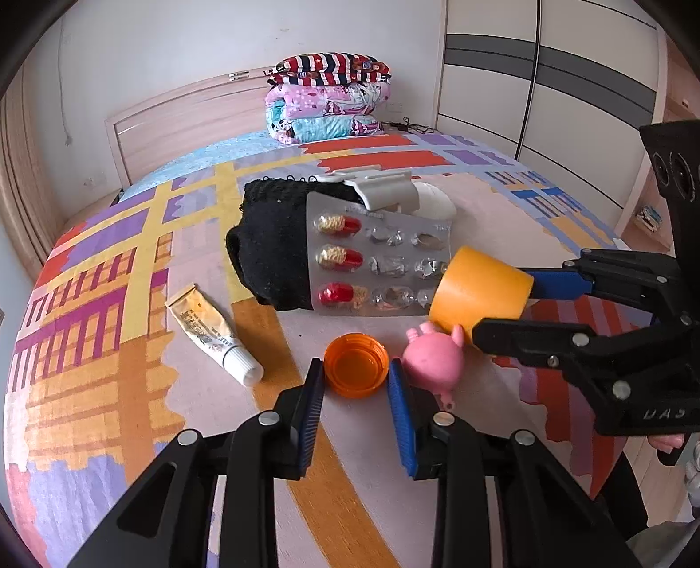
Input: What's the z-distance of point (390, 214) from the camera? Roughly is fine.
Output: 6 inches
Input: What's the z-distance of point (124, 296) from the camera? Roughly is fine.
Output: 6 inches
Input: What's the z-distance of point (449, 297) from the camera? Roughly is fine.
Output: 4 inches
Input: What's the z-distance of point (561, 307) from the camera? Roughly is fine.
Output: 6 inches
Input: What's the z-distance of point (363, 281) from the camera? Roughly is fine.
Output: 5 inches
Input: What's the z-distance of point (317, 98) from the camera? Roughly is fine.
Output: 45 inches
